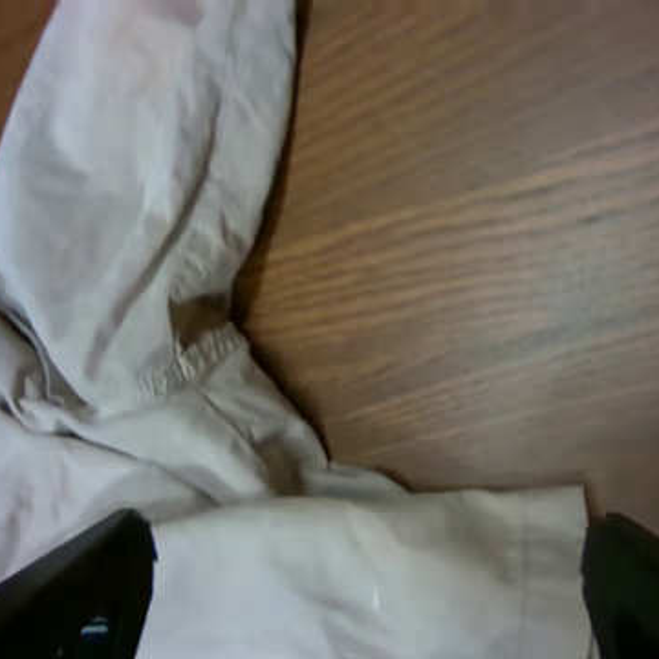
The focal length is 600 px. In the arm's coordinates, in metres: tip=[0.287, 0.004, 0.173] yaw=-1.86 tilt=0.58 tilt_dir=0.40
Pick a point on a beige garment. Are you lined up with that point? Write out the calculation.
Beige garment: at (68, 399)
Spot straight below the gripper: (529, 410)
Gap right in the image ≈ -0.230 m
Gap up in the image ≈ -0.003 m
Image right, in the arm's axes = (cos(yaw), sin(yaw)) = (cos(-1.86), sin(-1.86)) = (-0.285, -0.958)
Image up, in the arm's axes = (-sin(yaw), cos(yaw)) = (0.958, -0.285)
Move = gap right × image right + gap up × image up = -0.230 × (-0.285, -0.958) + (-0.003) × (0.958, -0.285) = (0.063, 0.221) m
New position = tip + move = (0.287, 0.004) + (0.063, 0.221) = (0.350, 0.225) m
Distance to move = √(0.063² + 0.221²) = 0.230 m
Lined up (within 0.02 m)? 0.230 ≥ 0.02, so no
